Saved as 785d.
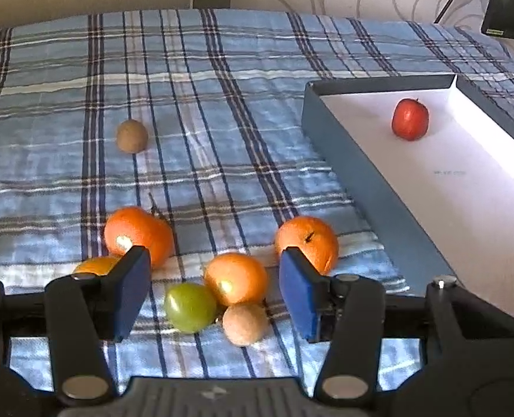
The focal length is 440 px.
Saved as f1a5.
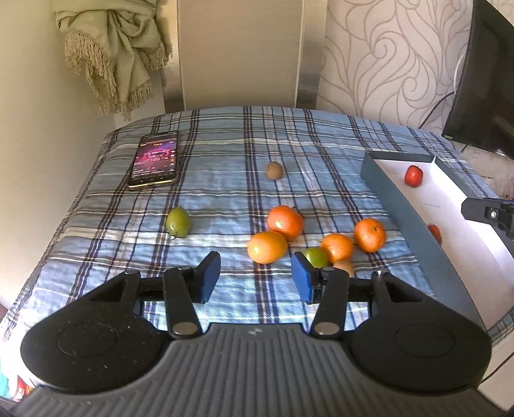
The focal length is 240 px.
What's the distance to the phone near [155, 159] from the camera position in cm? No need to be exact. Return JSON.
{"answer_cm": 35}
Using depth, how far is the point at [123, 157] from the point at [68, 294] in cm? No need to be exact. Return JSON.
{"answer_cm": 27}
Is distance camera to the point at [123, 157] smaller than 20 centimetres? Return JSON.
{"answer": false}
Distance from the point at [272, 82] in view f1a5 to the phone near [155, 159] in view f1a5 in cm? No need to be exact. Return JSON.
{"answer_cm": 35}
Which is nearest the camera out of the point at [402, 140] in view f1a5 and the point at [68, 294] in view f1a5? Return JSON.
{"answer": "point at [68, 294] in view f1a5"}
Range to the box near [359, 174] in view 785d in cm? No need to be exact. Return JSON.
{"answer_cm": 29}
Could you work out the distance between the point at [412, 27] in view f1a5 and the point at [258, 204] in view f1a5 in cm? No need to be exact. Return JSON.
{"answer_cm": 67}
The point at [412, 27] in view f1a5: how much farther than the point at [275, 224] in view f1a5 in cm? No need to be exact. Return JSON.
{"answer_cm": 19}
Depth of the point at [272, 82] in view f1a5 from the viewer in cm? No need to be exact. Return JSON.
{"answer_cm": 53}
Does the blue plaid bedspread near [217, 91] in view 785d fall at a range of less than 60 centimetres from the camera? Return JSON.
{"answer": true}
